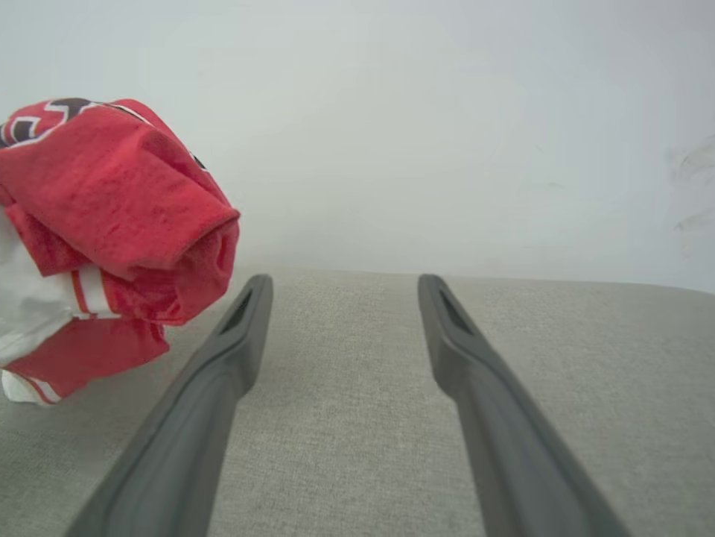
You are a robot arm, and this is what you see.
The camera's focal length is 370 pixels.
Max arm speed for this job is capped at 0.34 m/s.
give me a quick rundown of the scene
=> A crumpled bundle of red and white cloth with some black patterning sits on the left, on a grey textured surface. Behind it is a plain pale wall with a few faint marks on the right. Two grey gripper fingers reach in from the bottom, with nothing between them.
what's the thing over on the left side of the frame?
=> crumpled red and white fabric
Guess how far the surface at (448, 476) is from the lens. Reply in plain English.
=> The camera is 20.9 cm from the surface at (448, 476).
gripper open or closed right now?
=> open
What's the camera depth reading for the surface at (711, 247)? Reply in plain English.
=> Close to 54.4 cm.
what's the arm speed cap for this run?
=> 0.34 m/s
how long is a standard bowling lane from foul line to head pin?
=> It's 60 feet, about 18.3 m.
